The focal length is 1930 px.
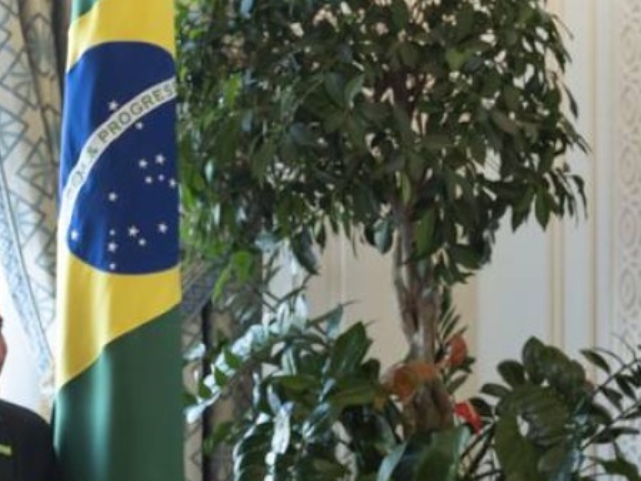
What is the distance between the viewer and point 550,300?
15.9 ft

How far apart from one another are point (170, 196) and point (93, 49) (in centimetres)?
35

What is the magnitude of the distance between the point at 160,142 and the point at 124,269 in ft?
0.91

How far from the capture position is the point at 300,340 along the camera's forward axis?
4.34m

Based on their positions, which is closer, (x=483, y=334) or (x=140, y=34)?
(x=140, y=34)

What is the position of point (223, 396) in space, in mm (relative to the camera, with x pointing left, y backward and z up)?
(243, -4855, -390)

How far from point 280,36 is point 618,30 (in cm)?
94

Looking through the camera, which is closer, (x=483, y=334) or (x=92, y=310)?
(x=92, y=310)

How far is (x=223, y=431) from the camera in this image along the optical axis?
14.3 feet

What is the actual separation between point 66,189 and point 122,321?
12.6 inches

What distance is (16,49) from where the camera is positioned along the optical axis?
15.1ft

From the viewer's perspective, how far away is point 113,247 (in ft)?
13.3

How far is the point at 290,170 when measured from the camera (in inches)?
170

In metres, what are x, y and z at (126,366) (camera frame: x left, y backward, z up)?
(0.40, -4.01, -0.26)

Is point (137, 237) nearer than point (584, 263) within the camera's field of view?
Yes

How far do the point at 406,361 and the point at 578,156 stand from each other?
855 mm

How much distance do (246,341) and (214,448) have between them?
1.53ft

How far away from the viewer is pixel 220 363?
14.5ft

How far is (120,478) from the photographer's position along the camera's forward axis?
3.95 metres

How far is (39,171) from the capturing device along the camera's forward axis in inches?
183

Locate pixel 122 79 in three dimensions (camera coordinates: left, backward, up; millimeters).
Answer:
(413, -4102, 336)
